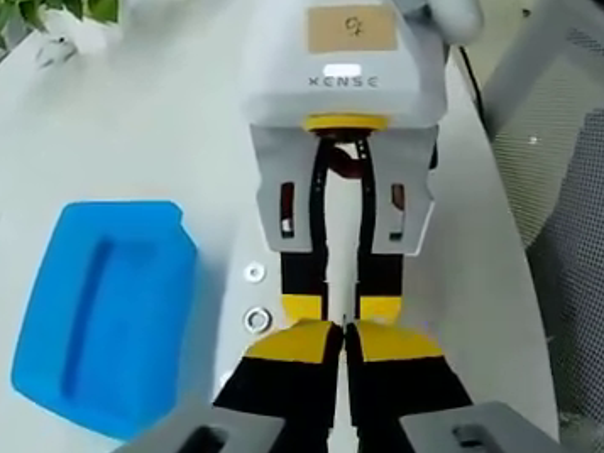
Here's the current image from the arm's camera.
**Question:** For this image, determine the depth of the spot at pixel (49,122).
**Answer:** 0.436m

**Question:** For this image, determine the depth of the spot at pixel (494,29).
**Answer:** 1.667m

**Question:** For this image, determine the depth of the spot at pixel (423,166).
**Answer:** 0.151m

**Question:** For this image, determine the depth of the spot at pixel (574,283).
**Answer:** 0.212m

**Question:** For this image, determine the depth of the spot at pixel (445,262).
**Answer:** 0.243m

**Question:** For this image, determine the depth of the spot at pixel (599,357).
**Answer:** 0.169m

